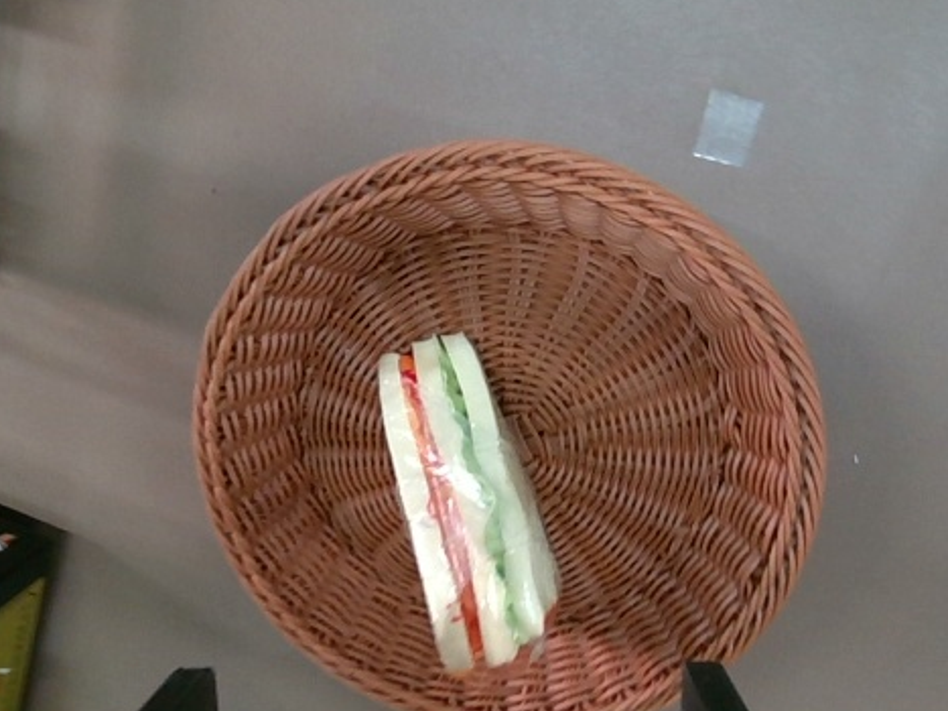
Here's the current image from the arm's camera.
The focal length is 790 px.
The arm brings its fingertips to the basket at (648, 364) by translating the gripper 84 millimeters to the right, 26 millimeters up and 228 millimeters forward.
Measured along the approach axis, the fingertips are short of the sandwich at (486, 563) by 154 millimeters.
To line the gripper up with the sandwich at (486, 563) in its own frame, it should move 6 millimeters to the right and 46 millimeters down.
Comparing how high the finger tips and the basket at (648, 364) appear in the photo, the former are lower.
